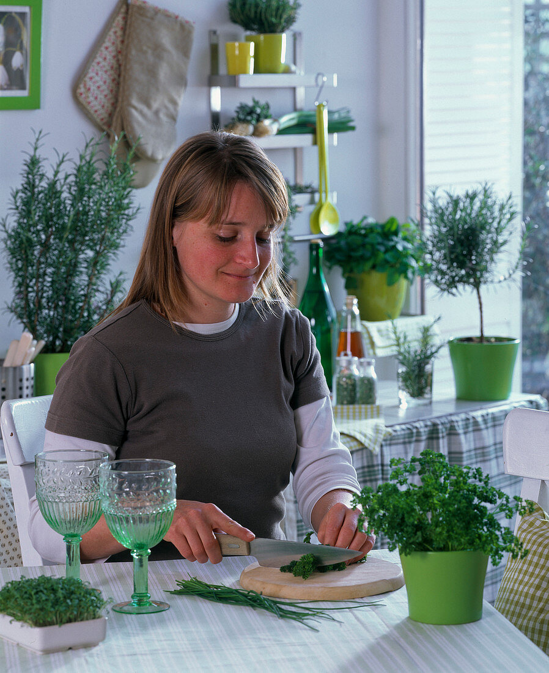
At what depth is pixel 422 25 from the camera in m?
5.56

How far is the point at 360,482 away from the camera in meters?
4.01

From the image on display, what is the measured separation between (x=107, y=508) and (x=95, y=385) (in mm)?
632

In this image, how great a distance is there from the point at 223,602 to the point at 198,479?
0.60m

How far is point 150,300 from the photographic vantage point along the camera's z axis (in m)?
2.66

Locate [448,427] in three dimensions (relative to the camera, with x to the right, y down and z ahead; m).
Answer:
(0.48, 0.25, 4.38)

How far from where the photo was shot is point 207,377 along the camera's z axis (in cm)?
254

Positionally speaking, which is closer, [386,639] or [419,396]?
[386,639]

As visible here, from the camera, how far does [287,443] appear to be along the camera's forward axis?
2598 mm

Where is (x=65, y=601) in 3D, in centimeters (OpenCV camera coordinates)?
(-22, 27, 165)

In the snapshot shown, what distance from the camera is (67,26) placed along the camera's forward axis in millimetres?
4379

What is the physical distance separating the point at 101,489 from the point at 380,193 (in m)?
4.09

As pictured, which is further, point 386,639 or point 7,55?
point 7,55

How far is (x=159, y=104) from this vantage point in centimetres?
455

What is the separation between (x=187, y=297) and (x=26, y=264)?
55.2 inches

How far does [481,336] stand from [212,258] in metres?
2.40

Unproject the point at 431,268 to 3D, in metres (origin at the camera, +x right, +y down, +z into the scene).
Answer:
(0.48, -0.21, 4.85)

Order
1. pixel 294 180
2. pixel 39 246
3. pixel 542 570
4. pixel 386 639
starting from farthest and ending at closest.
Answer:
pixel 294 180
pixel 39 246
pixel 542 570
pixel 386 639

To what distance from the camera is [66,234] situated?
389 centimetres

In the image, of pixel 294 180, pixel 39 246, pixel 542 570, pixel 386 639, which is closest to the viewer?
pixel 386 639

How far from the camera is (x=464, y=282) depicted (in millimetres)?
4823

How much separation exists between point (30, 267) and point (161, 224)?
1443 mm

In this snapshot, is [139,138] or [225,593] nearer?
[225,593]
